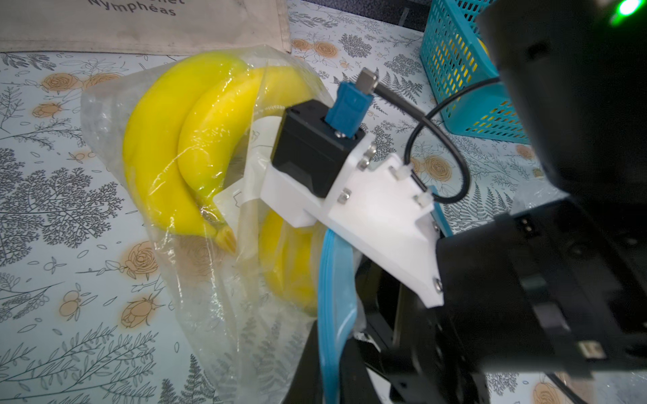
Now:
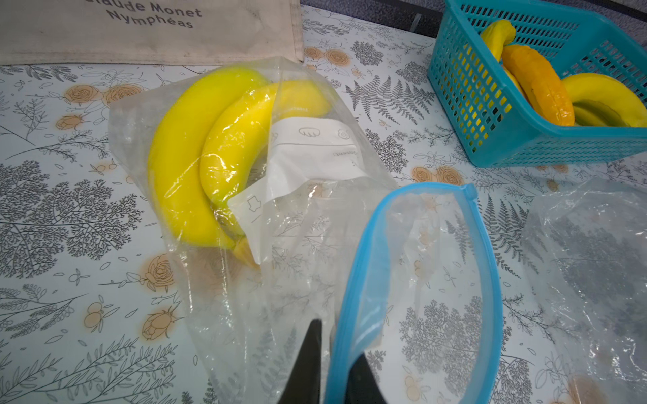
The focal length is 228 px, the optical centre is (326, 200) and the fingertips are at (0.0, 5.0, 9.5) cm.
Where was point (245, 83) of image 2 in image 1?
[225, 69]
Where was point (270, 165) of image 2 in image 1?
[253, 155]
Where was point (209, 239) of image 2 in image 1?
[191, 228]
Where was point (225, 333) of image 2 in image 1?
[208, 320]
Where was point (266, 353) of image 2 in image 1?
[250, 339]
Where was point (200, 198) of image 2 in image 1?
[181, 185]
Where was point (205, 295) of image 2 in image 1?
[187, 282]
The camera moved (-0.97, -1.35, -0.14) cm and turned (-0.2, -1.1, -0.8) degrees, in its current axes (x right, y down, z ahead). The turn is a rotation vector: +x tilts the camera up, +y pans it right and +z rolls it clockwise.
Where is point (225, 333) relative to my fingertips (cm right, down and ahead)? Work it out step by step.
Same point in image 1: (208, 320)
Lens distortion: small, but non-square pixels can throw off triangulation
Depth ≈ 17.7 cm
Right of the camera ≈ -7.9 cm
Down from the camera ≈ 9.7 cm
From the fingertips = (right, down, depth) − fingertips = (-7.9, 9.7, 17.7) − (0.0, 5.0, 9.5) = (-7.9, 4.7, 8.2) cm
Between the fingers? no
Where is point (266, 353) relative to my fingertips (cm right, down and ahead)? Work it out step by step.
Same point in image 1: (250, 339)
Lens distortion: small
With the camera's turn undone = (250, 339) rotated by (0.2, 1.1, 0.8) degrees = (253, 336)
Shift in y = 336 − 353 = -17 px
Pixels from centre = 336 − 200 = 136 px
Depth = (focal length × move down − pixels from centre × move ahead) / shift = (228 × (-1.35) − 136 × (-0.14)) / (-17) = (-307.8 − (-19.04)) / (-17) = -288.76 / (-17) = 17.0 cm
Right of the camera ≈ -4.6 cm
Down from the camera ≈ 10.7 cm
From the fingertips = (right, down, depth) − fingertips = (-4.6, 10.7, 17.0) − (0.0, 5.0, 9.5) = (-4.6, 5.7, 7.5) cm
Between the fingers? no
